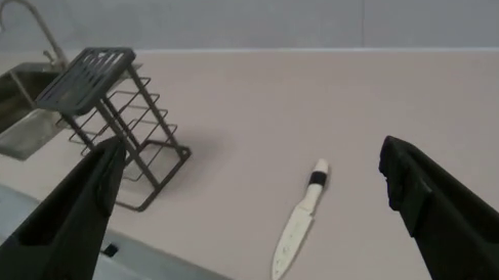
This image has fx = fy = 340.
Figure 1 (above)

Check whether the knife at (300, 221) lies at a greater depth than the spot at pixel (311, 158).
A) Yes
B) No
B)
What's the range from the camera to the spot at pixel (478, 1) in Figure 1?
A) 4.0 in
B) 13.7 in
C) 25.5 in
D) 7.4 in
C)
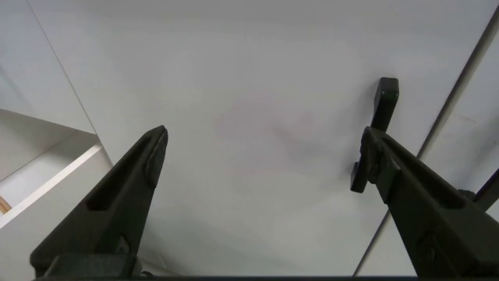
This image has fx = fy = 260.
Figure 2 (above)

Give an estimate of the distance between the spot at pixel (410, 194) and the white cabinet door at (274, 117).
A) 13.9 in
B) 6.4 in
B)
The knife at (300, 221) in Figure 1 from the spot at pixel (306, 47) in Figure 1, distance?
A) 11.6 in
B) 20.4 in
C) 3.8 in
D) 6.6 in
B)
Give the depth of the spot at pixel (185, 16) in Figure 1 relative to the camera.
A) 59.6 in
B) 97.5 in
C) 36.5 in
C)
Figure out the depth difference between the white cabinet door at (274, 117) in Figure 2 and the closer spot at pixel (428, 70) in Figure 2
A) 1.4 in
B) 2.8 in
B)
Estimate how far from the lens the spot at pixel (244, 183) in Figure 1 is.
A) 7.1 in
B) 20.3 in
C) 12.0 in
B)
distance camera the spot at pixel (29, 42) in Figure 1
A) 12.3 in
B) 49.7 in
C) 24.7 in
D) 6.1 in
B)
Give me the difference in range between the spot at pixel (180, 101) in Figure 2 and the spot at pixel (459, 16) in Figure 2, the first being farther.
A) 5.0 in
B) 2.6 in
A)
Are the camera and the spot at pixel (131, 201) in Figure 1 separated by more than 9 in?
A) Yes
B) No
A)
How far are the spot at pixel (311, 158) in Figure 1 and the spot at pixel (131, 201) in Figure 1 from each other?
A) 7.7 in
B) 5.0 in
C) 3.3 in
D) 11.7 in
D)
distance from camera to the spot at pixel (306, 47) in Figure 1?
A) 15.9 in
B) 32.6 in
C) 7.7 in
B)
